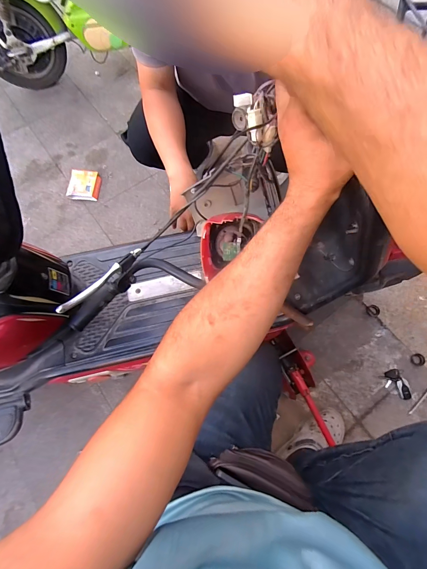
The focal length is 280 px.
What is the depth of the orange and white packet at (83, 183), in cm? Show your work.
Edges: (67, 186), (101, 186)
Physical span ≈ 13.7 cm
Span in the image = 101 − 67 = 34 px
Depth = focal length × physical span ÷ span in the image = 280 × 13.7 ÷ 34 = 112.8 cm
